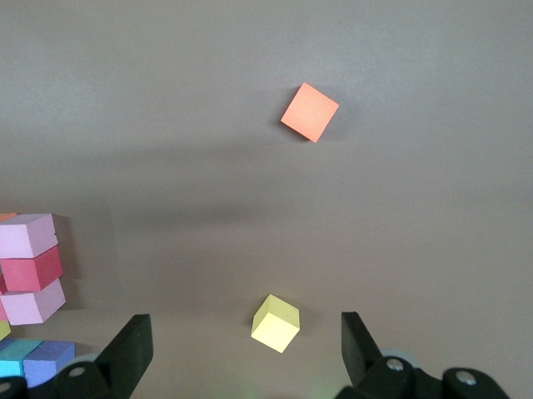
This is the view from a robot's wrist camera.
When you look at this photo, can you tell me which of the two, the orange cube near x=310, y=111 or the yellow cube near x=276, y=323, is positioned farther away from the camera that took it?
the yellow cube
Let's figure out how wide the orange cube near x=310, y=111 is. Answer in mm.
61 millimetres
